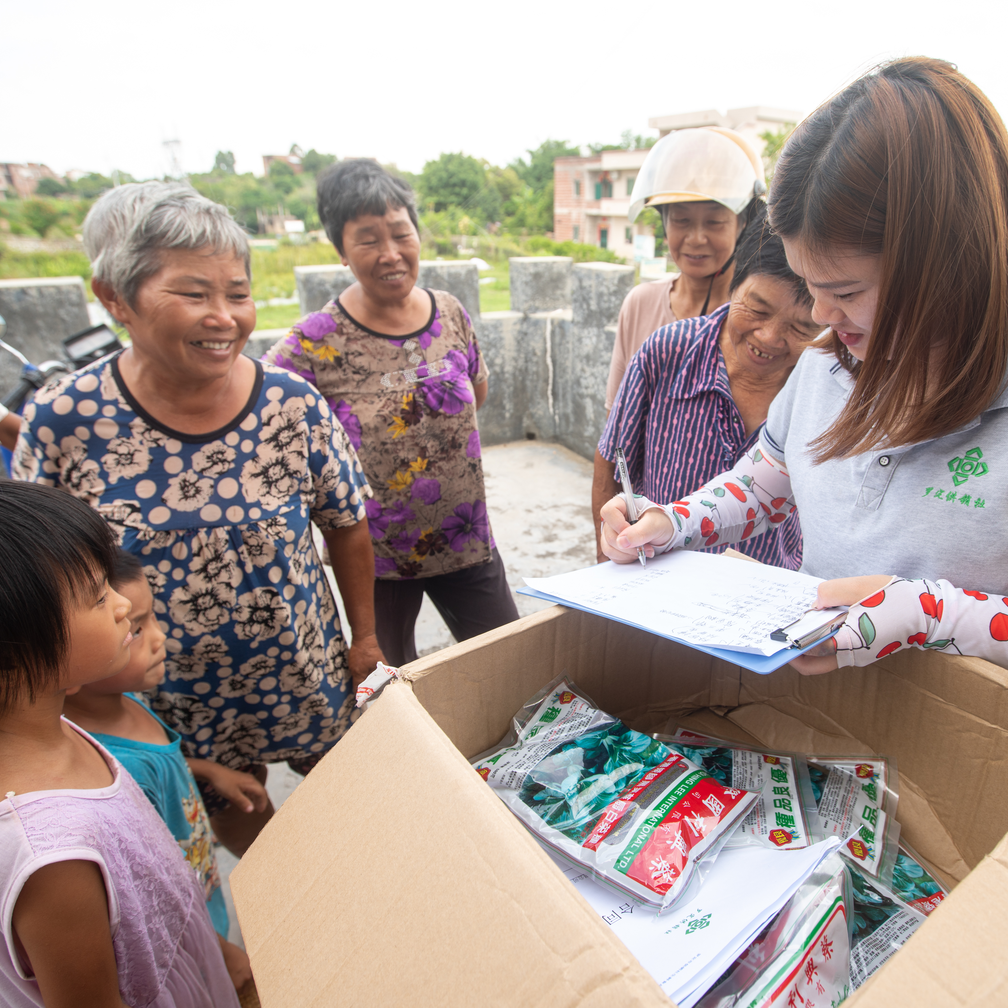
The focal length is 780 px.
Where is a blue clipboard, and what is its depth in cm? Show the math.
Pixel: (721, 653)
Endpoints: (513, 589), (834, 635)
Span in the image = √((834 − 513)² + (635 − 589)²) = 324 px
Actual span ≈ 24.5 cm
Depth = focal length × actual span / span in the image = 780 × 24.5 / 324 = 59.0 cm
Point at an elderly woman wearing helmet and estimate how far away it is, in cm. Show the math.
Pixel: (693, 240)
Endpoints: (598, 559), (727, 130)
Span in the image = √((727 − 598)² + (559 − 130)²) = 448 px
Actual span ≈ 92.2 cm
Depth = focal length × actual span / span in the image = 780 × 92.2 / 448 = 160.5 cm
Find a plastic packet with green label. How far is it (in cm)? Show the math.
Pixel: (611, 796)
Endpoints: (510, 734), (711, 854)
Span in the image = √((711 − 510)² + (854 − 734)²) = 234 px
Actual span ≈ 18.7 cm
Depth = focal length × actual span / span in the image = 780 × 18.7 / 234 = 62.3 cm
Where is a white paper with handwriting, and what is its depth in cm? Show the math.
Pixel: (693, 598)
Endpoints: (528, 583), (809, 607)
Span in the image = √((809 − 528)² + (607 − 583)²) = 282 px
Actual span ≈ 26.5 cm
Depth = focal length × actual span / span in the image = 780 × 26.5 / 282 = 73.3 cm
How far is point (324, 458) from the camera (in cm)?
113.6
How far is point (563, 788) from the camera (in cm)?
62.7
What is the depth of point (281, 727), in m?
1.176
